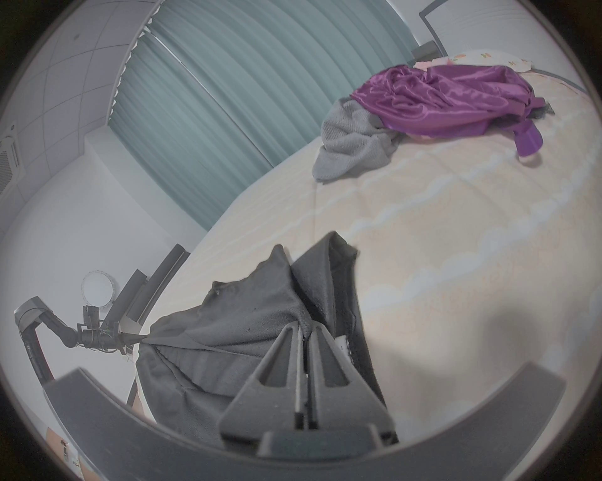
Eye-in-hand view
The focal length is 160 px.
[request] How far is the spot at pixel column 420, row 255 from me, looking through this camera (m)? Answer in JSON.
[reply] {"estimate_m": 0.096}
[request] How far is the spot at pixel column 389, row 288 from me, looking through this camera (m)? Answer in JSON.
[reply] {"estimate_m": 0.098}
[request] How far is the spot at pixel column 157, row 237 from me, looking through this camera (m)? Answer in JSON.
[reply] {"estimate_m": 1.793}
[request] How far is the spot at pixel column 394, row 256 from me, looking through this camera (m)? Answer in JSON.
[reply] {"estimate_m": 0.110}
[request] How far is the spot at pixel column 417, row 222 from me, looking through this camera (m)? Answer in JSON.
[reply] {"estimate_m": 0.114}
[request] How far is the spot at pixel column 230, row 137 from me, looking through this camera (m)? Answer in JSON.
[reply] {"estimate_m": 1.419}
